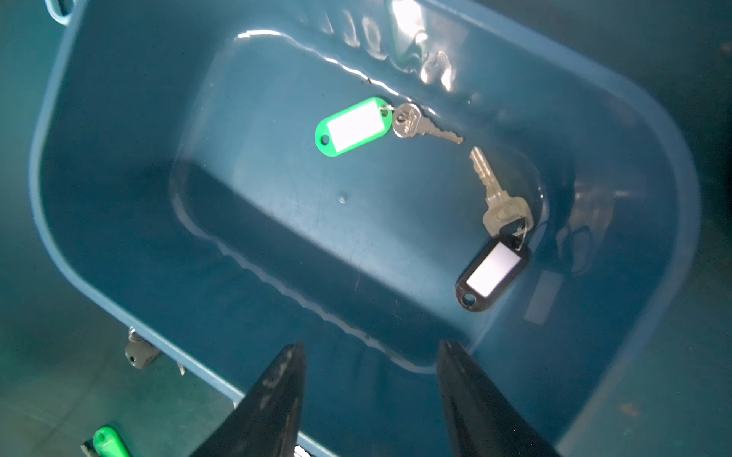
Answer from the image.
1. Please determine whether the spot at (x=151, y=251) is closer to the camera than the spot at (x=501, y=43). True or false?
false
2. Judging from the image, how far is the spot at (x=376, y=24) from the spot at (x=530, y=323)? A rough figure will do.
As the crow flies, the spot at (x=376, y=24) to the spot at (x=530, y=323) is 17 centimeters.
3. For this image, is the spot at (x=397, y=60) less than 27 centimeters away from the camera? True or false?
true
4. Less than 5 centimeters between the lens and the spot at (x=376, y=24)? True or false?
false
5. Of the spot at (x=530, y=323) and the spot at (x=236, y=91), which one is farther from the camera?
As for the spot at (x=236, y=91) and the spot at (x=530, y=323), the farther away is the spot at (x=236, y=91).
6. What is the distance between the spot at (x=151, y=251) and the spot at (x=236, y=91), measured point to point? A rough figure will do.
The real-world distance between the spot at (x=151, y=251) and the spot at (x=236, y=91) is approximately 10 centimeters.
